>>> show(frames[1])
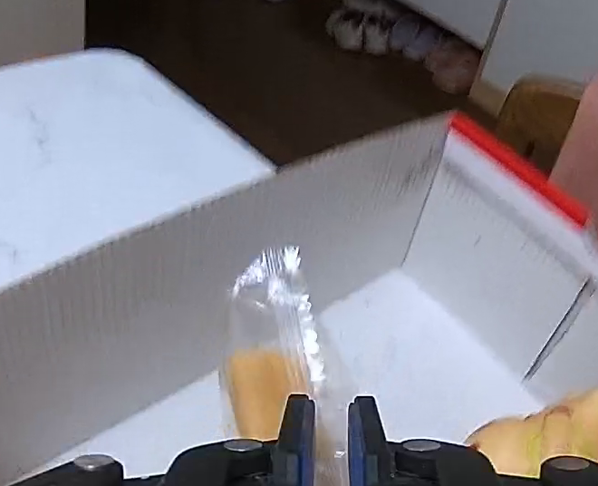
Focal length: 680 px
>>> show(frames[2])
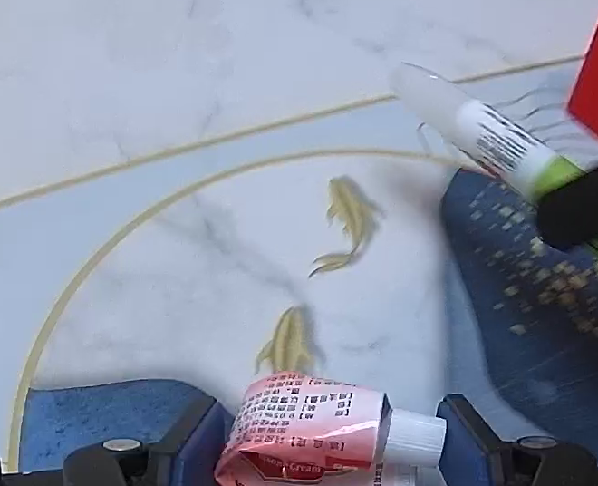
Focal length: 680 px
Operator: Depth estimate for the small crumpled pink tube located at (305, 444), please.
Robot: 13.8cm
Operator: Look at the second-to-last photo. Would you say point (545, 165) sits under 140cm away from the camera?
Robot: Yes
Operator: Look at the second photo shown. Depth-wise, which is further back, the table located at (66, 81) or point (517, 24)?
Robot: Point (517, 24)
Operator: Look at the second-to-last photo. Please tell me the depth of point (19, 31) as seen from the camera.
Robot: 119.5cm
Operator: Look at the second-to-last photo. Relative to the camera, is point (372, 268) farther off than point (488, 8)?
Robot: No
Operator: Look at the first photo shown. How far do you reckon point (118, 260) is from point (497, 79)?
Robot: 196.0cm
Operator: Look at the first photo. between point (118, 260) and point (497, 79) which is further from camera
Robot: Point (497, 79)
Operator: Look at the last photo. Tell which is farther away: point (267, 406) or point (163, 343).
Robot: Point (163, 343)
